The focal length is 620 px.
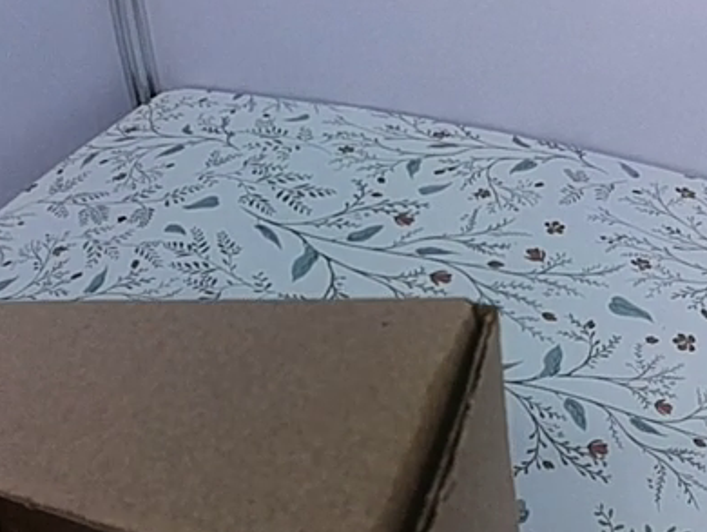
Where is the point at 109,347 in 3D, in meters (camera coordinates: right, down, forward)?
(-0.036, 0.012, 0.086)

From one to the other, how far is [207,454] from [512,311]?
352mm

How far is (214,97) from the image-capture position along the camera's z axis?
70.2 centimetres

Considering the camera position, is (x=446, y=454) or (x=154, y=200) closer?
(x=446, y=454)

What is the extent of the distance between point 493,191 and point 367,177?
0.360 ft

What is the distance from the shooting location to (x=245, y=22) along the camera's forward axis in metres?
0.65

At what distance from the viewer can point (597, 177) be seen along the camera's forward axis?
514 millimetres

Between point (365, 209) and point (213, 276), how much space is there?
0.439 ft

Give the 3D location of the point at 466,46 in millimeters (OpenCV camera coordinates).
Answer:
(104, -210, 557)

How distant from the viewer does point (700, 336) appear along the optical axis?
0.36m

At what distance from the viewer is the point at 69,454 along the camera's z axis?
0.214 feet

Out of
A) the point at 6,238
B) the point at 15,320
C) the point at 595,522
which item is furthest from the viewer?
the point at 6,238

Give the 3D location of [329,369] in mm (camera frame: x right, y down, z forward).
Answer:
(-3, 12, 72)

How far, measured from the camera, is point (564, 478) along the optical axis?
295mm

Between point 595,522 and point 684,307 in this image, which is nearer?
point 595,522

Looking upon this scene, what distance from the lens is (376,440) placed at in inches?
2.36

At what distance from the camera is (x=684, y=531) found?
259 mm

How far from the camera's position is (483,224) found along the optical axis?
0.47 metres

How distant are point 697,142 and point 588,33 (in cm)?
14.3

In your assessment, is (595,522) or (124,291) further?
(124,291)

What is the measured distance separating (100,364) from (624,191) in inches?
19.66

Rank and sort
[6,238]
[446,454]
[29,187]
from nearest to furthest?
[446,454], [6,238], [29,187]
